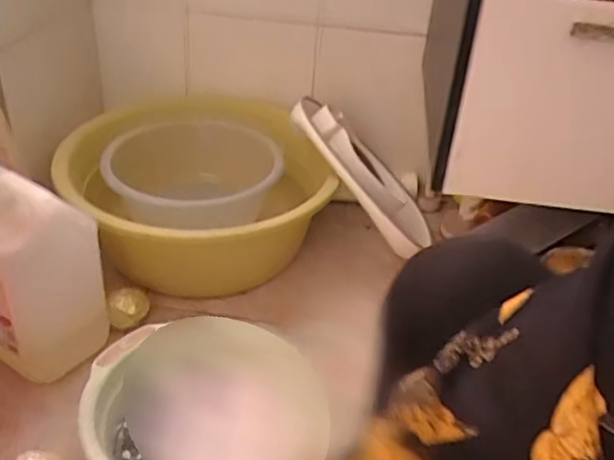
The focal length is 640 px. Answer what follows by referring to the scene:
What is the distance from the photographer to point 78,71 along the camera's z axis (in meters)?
1.235

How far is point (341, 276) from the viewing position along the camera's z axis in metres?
1.086

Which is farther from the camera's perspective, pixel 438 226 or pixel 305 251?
pixel 438 226

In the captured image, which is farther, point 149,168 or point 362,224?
point 362,224

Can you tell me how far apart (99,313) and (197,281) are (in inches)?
6.46

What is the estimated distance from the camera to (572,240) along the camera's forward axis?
1003mm

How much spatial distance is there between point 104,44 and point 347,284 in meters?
0.624

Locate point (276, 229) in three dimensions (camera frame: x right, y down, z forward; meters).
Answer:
(-0.047, -0.001, 0.963)

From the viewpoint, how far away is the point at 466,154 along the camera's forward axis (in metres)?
0.880

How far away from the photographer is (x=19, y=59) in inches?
47.23

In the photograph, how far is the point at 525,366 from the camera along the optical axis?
25.8cm

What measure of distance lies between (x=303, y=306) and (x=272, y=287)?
0.194 ft

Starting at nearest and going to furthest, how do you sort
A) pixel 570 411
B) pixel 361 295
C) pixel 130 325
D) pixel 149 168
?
pixel 570 411, pixel 130 325, pixel 361 295, pixel 149 168

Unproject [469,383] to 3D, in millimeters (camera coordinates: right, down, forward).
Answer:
(69, 65, 271)

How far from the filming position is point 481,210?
1.198m

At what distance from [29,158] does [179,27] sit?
0.466 m

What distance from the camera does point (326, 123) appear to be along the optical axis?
3.510ft

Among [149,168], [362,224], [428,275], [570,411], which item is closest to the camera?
[570,411]

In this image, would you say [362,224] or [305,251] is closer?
[305,251]

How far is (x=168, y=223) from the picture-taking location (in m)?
0.969

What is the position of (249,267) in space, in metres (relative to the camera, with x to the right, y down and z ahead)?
(-0.090, 0.059, 1.015)

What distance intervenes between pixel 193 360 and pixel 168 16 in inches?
24.11

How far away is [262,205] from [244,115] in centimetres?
28.8
